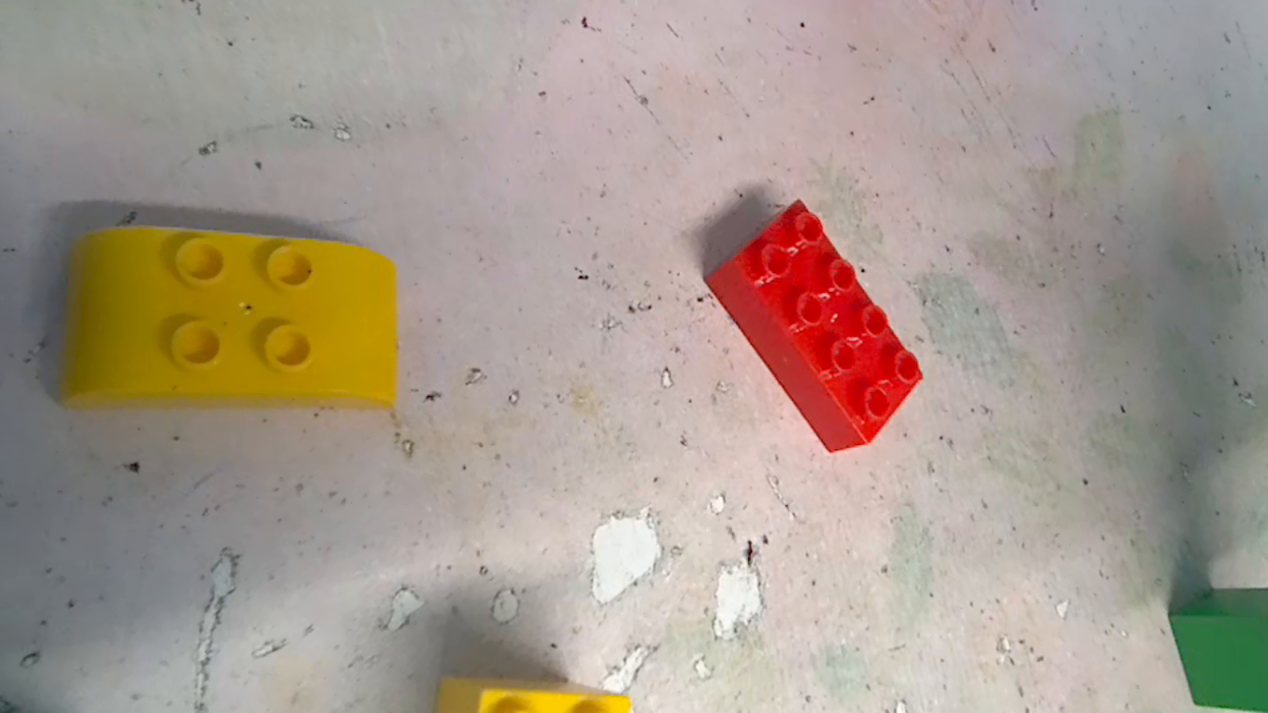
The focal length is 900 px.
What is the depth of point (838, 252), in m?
0.265
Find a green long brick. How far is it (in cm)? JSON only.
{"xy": [1219, 631], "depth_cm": 31.5}
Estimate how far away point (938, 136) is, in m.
0.330
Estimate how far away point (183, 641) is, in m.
0.183
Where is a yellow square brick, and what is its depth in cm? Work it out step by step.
Location: (206, 320)
Edges: (229, 233), (229, 404)
Apparent size = 404 - 233 = 171 px
Real size ≈ 3.3 cm
Distance from the camera = focal length * real size / apparent size = 900 * 3.3 / 171 = 17.4 cm
